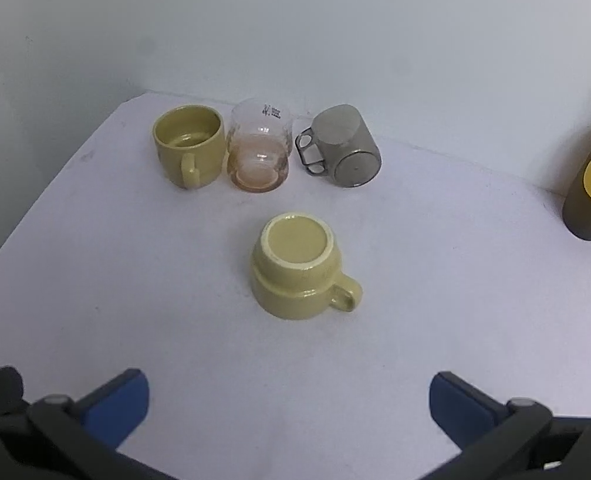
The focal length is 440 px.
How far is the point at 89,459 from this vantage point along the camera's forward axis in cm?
6.1

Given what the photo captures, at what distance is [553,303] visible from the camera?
0.436 meters

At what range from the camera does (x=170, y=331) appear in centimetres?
40.5

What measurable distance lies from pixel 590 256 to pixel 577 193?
8.5 centimetres

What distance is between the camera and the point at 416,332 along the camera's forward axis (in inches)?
16.22

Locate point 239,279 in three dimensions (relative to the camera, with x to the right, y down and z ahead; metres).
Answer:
(-0.058, 0.040, 0.445)

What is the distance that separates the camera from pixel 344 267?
1.505ft

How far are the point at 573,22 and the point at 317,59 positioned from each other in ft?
1.134

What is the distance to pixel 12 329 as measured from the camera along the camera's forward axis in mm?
395

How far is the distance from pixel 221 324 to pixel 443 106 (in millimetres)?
410

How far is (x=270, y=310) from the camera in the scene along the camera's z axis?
1.361 ft

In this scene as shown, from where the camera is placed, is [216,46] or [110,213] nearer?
[110,213]

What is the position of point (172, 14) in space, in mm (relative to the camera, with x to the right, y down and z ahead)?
(-176, -333, 559)

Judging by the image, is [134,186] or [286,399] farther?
[134,186]

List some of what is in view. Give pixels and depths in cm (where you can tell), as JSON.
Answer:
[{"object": "upright yellow-green mug", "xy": [189, 143]}, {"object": "clear glass", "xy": [260, 152]}, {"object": "grey metal cup", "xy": [345, 146], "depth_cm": 51.3}]

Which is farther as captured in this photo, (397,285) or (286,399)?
(397,285)

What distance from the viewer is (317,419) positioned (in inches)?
14.00

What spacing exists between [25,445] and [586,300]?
0.554 m
